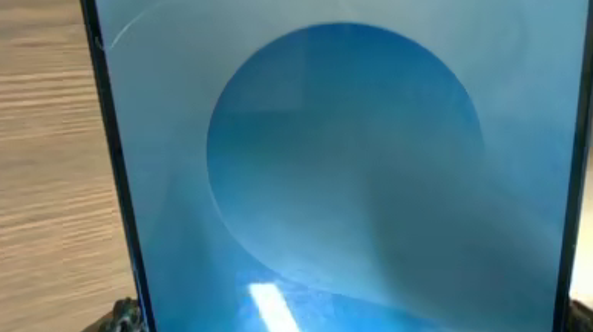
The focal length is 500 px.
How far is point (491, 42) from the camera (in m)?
0.07
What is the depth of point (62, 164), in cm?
17.2
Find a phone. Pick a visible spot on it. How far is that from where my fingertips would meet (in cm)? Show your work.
Where the fingertips would meet: pixel (352, 329), depth: about 9.5 cm
Phone: pixel (345, 22), depth: about 7.2 cm
Ahead = object depth - fingertip depth = 7.2 - 9.5 = -2.3 cm
Right of the fingertips: about -0.1 cm
Down from the fingertips: about -5.3 cm
Straight-line distance = sqrt(ahead^2 + right^2 + down^2) = sqrt((-2.3)^2 + (-0.1)^2 + (-5.3)^2) = 5.8 cm
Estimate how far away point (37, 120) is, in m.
0.16
